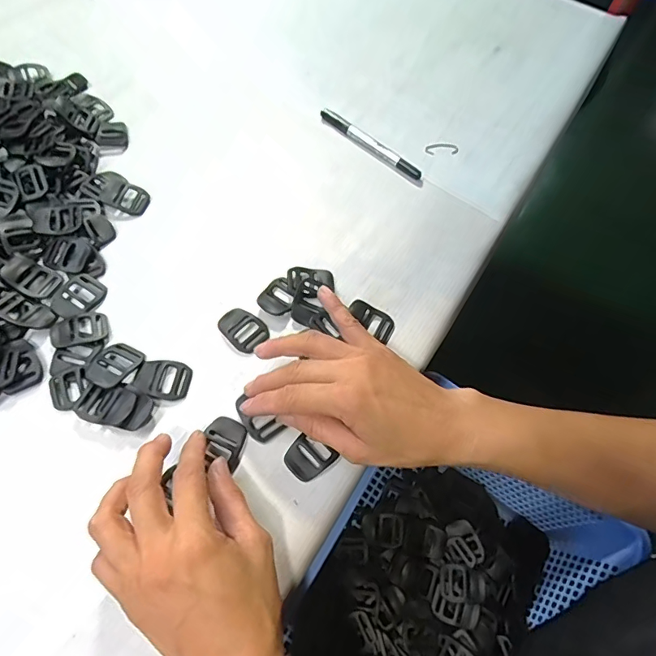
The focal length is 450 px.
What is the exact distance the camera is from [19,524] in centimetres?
28.1

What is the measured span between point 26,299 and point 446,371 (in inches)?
27.40

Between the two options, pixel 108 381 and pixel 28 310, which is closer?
pixel 108 381

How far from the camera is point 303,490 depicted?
0.30 meters

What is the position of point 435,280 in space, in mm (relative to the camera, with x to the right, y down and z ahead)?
(95, -42, 398)

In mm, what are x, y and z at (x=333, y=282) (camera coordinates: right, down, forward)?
(4, -37, 376)

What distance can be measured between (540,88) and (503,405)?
1.748 ft

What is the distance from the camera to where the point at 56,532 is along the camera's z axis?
0.920 ft

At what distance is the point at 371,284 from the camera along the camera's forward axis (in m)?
0.39

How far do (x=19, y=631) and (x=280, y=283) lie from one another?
0.895 ft

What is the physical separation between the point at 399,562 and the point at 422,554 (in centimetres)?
2.3

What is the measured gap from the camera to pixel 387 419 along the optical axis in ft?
0.86

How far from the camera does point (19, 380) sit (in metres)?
0.32

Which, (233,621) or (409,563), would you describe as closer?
(233,621)

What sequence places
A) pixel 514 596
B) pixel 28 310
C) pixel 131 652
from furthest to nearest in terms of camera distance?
1. pixel 514 596
2. pixel 28 310
3. pixel 131 652

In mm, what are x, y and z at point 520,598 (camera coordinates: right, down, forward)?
(172, 241, 403)

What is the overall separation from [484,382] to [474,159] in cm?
48.0

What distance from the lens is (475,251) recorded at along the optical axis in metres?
0.42

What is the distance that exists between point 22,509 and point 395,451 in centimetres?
23.7

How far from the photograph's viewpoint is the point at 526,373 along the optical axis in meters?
0.81

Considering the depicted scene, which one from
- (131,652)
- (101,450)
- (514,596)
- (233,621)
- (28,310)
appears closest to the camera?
(233,621)

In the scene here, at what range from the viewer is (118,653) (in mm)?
249

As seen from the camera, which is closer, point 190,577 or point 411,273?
point 190,577
